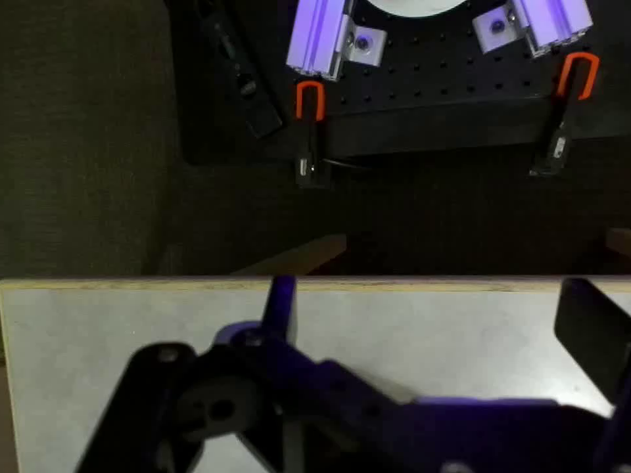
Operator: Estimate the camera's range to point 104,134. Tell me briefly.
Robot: Seen from the camera, point 104,134 lies at a depth of 1.548 m.
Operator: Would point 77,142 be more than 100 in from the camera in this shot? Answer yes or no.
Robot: no
